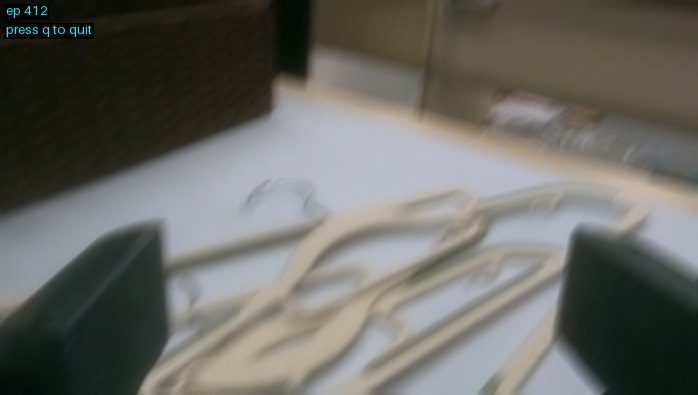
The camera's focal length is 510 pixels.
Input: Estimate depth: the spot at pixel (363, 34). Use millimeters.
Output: 2015 mm
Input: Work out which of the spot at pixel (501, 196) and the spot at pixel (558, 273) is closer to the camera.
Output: the spot at pixel (558, 273)
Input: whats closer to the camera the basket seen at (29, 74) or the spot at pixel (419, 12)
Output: the basket seen at (29, 74)
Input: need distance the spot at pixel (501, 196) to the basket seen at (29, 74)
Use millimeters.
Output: 367 mm
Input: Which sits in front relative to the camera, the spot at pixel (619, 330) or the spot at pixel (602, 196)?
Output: the spot at pixel (619, 330)
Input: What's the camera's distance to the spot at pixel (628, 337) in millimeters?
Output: 86 mm
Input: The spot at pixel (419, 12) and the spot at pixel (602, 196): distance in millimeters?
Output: 1561 mm
